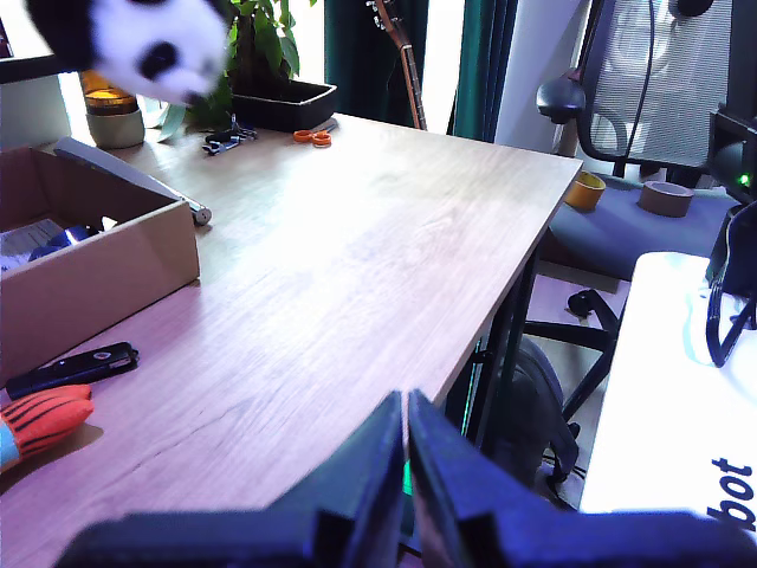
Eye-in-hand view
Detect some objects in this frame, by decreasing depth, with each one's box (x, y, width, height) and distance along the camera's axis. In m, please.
1. black office chair: [525, 0, 212, 419], 1.183 m
2. brown tape roll: [638, 181, 56, 37], 1.139 m
3. wooden guitar: [365, 0, 62, 130], 1.047 m
4. green potted plant: [188, 0, 148, 131], 0.776 m
5. black plant pot: [232, 80, 105, 51], 0.737 m
6. orange scissors: [293, 124, 43, 24], 0.729 m
7. amber glass jar: [80, 70, 58, 46], 0.662 m
8. brown cardboard box: [0, 148, 199, 239], 0.328 m
9. panda plush toy: [26, 0, 203, 105], 0.296 m
10. orange striped plush toy: [0, 385, 93, 87], 0.264 m

